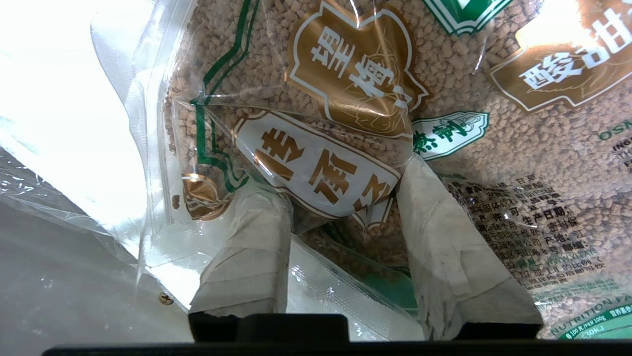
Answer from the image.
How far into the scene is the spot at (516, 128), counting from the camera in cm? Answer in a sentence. Seen from the camera, the spot at (516, 128) lies at a depth of 10.8 cm.
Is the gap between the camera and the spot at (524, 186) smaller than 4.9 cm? no
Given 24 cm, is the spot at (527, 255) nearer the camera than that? yes
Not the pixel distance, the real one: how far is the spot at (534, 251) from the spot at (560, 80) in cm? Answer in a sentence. Going straight from the spot at (534, 251) to the spot at (560, 80) covers 6.7 cm.
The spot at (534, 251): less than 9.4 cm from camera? no
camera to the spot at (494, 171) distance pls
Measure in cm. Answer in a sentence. The distance between the lens and the spot at (494, 171) is 11.8 cm.
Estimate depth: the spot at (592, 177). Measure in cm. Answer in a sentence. The picture puts the spot at (592, 177) at a depth of 11.1 cm.
